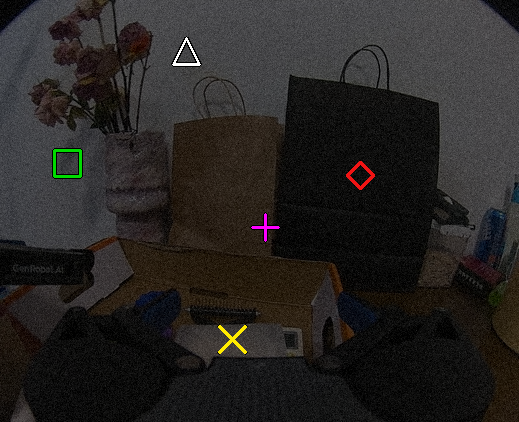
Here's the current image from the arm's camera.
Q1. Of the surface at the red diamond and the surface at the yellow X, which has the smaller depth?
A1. The surface at the yellow X

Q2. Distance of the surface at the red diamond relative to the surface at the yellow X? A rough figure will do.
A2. 283 millimetres

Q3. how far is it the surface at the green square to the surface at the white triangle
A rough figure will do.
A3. 469 millimetres

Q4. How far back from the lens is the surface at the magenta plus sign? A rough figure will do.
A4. 404 millimetres

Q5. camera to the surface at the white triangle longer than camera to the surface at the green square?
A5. Nope

